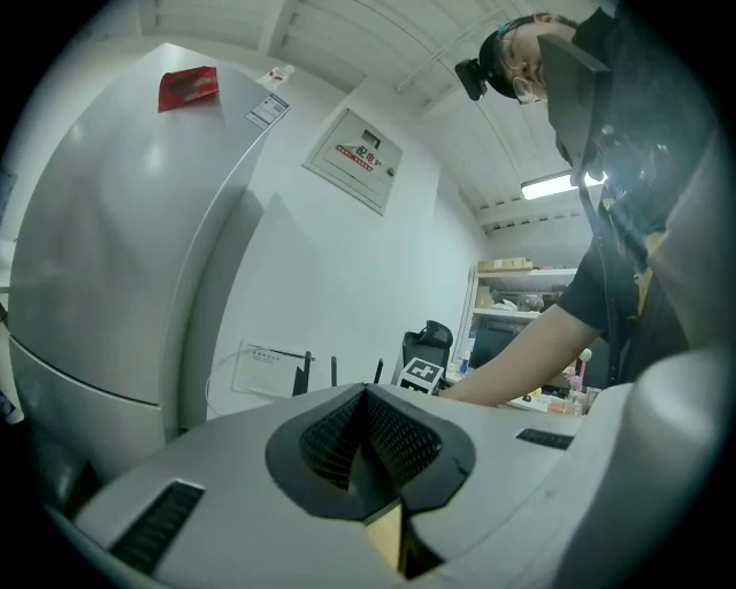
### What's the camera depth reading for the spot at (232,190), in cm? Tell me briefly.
Close to 38.6 centimetres.

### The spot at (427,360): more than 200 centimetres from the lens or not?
No.

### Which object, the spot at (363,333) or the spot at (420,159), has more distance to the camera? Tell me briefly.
Farther: the spot at (420,159)

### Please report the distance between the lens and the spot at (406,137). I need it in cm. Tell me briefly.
I'd say 96.2 centimetres.

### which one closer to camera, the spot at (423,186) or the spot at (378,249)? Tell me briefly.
The spot at (378,249) is closer to the camera.

